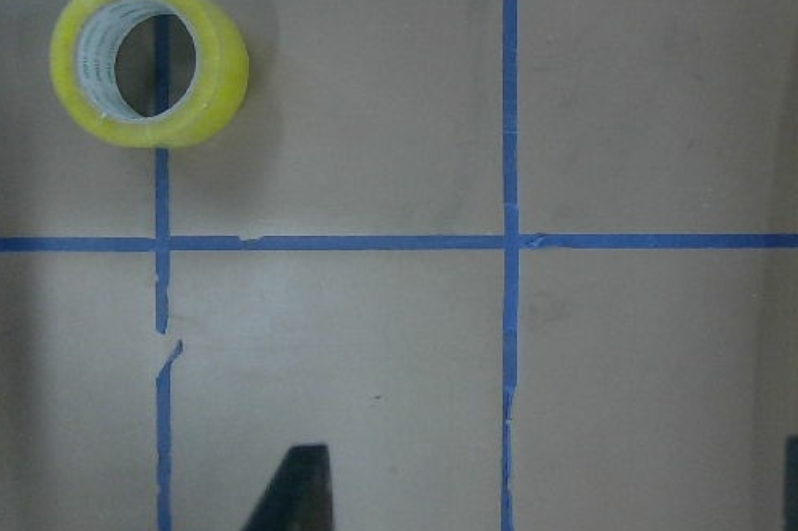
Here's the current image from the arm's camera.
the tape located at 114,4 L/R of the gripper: left
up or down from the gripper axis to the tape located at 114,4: up
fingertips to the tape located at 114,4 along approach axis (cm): 32.8
